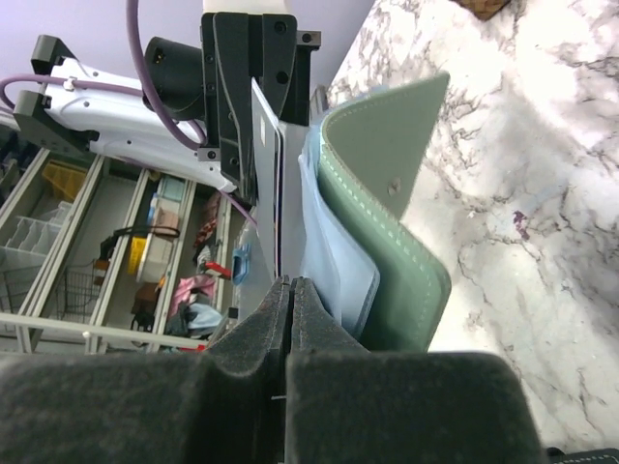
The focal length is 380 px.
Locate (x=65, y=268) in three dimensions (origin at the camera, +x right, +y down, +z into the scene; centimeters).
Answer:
(-142.3, 19.2, 215.8)

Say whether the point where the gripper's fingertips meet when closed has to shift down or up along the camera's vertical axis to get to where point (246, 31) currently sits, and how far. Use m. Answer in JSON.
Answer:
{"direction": "up", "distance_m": 0.143}

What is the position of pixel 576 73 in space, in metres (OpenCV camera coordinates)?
(0.180, -0.110, 0.255)

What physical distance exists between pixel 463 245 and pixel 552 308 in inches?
3.64

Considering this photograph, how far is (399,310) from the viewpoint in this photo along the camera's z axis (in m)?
0.11

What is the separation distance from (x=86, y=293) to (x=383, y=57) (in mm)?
2296

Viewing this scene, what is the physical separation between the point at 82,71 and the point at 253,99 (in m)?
0.31

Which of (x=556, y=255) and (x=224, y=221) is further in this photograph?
(x=224, y=221)

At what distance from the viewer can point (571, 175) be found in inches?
9.53

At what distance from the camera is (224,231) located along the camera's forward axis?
9.015ft

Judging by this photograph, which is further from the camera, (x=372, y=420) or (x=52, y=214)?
(x=52, y=214)

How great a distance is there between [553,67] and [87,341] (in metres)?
2.27

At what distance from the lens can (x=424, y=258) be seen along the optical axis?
0.10 m

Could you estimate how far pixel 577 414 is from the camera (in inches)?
8.14

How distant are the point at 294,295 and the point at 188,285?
2.37 meters

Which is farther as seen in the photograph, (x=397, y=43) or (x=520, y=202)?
(x=397, y=43)

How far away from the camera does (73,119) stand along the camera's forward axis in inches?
15.89

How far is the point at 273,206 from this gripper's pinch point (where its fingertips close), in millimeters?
40

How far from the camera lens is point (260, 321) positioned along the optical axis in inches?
3.82

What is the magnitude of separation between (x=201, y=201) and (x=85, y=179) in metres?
0.84

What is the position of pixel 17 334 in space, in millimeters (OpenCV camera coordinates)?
(-1495, 508, 1898)

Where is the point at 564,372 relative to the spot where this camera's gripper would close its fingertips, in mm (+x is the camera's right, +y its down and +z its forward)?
(152, 61, 69)

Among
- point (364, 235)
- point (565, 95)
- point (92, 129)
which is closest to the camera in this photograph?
point (364, 235)

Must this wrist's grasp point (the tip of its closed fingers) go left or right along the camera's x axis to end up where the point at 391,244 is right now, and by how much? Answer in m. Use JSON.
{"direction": "right", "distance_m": 0.028}

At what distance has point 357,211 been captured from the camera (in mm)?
120

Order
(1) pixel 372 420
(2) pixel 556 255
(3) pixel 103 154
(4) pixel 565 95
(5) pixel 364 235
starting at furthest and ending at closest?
(3) pixel 103 154
(4) pixel 565 95
(2) pixel 556 255
(5) pixel 364 235
(1) pixel 372 420

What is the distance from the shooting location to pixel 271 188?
172mm
